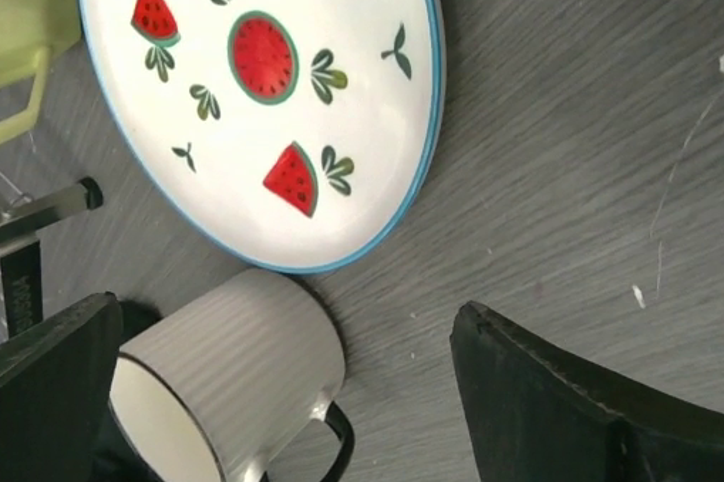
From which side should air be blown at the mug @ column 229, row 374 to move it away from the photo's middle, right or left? Right
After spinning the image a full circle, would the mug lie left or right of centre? Left
